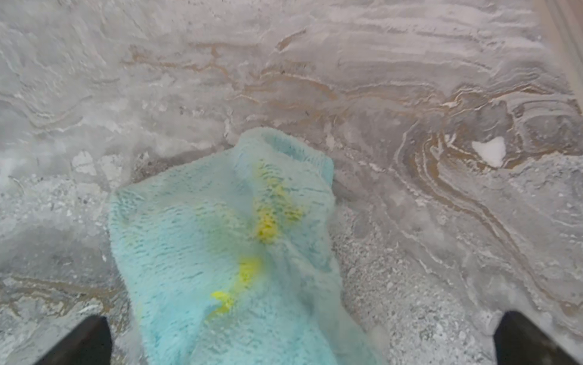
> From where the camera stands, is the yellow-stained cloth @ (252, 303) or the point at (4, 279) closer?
the yellow-stained cloth @ (252, 303)
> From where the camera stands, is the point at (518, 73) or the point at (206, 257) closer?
the point at (206, 257)
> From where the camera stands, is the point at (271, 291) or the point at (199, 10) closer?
the point at (271, 291)
